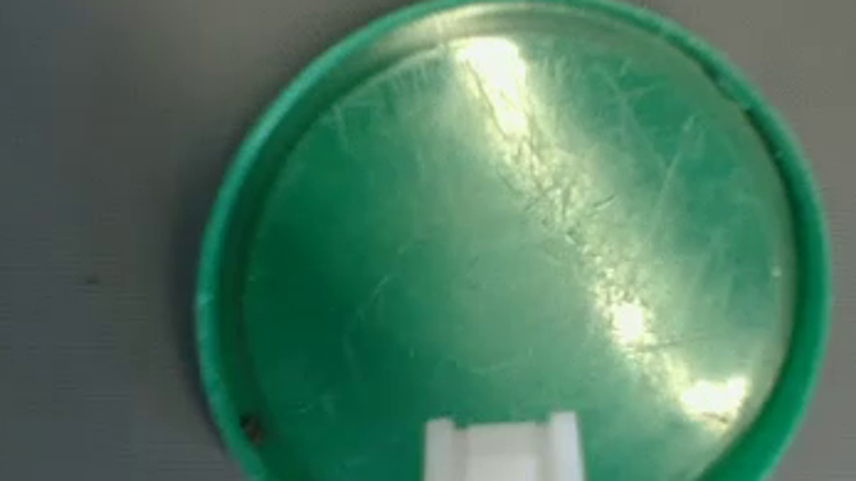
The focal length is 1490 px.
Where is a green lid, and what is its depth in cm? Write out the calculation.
Location: (521, 203)
Opposite edges: (198, 281), (824, 267)
Span in the image = √((824 − 198)² + (281 − 267)²) = 626 px
Physical span ≈ 8.5 cm
Distance from the camera = focal length × physical span ÷ span in the image = 1490 × 8.5 ÷ 626 = 20.2 cm
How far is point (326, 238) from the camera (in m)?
0.199
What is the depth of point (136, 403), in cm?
20.3
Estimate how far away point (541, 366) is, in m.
0.207
